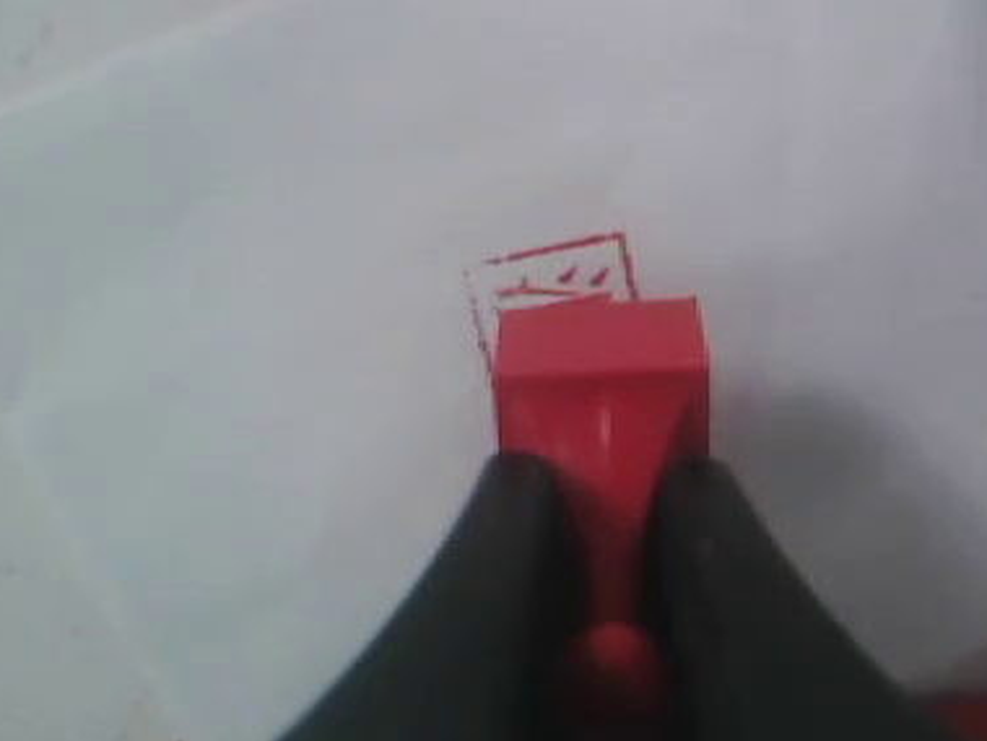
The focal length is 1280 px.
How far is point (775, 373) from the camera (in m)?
0.156
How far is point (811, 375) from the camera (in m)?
0.157
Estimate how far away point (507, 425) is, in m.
0.115
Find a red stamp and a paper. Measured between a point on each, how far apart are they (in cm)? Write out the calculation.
Red stamp: pixel (590, 266), depth ≈ 15.0 cm
Paper: pixel (718, 71), depth ≈ 14.3 cm
Gap across the image ≈ 2.6 cm
Depth gap = 15.0 - 14.3 = 0.7 cm
Distance = √(gap across the image² + depth gap²) = √(2.6² + 0.7²) = 2.7 cm
